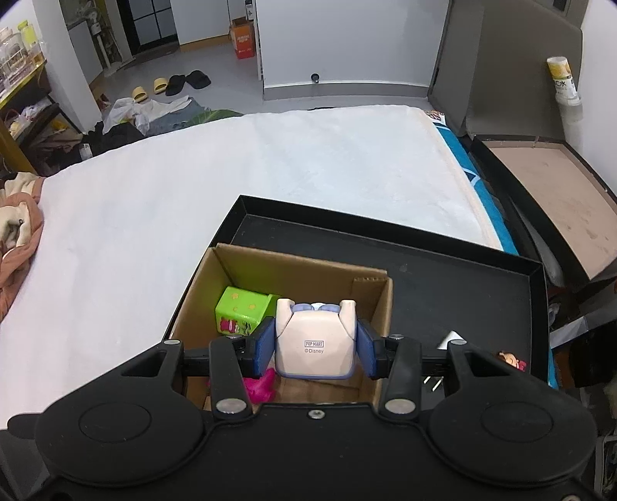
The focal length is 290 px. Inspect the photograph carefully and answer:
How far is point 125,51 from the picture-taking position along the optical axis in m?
1.941

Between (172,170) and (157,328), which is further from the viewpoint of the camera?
(172,170)

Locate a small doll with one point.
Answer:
(511,360)

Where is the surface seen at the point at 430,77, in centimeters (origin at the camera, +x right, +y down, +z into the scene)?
(63.9, -98.3, 129.0)

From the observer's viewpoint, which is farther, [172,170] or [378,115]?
[378,115]

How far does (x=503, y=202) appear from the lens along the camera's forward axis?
44.5 cm

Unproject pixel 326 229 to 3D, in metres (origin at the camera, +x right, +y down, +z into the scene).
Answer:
(0.014, -0.030, 0.358)

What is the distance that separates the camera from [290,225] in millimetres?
365

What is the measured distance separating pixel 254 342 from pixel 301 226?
27.0cm

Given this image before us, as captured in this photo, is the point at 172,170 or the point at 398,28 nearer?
the point at 172,170

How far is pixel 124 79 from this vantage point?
5.654 ft

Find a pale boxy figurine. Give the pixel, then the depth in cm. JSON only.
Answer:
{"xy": [314, 343], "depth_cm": 12.5}

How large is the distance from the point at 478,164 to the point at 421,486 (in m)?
0.583

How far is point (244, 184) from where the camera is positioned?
1.329ft

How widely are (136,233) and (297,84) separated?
4.140 ft

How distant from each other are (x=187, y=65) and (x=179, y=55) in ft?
1.240

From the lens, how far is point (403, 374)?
0.227ft

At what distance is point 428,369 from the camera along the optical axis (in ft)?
0.277

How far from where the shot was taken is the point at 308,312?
0.424 ft
